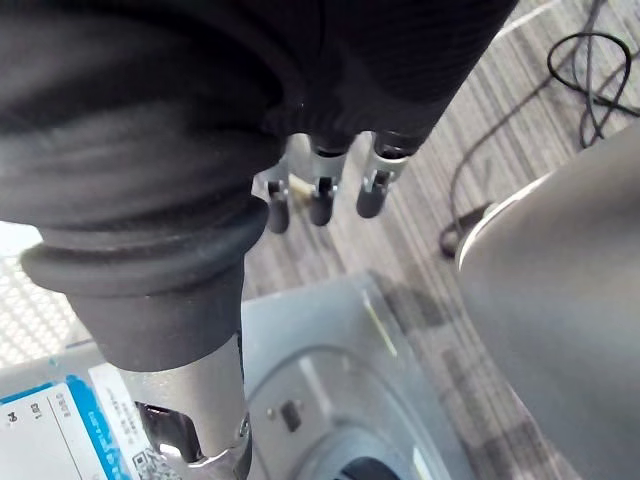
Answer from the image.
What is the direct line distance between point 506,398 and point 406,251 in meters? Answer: 0.327
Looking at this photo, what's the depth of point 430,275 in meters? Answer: 0.594
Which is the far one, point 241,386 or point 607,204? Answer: point 607,204
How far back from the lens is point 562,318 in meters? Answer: 0.120
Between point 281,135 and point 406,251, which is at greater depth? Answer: point 406,251
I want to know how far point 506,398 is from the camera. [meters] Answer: 0.564
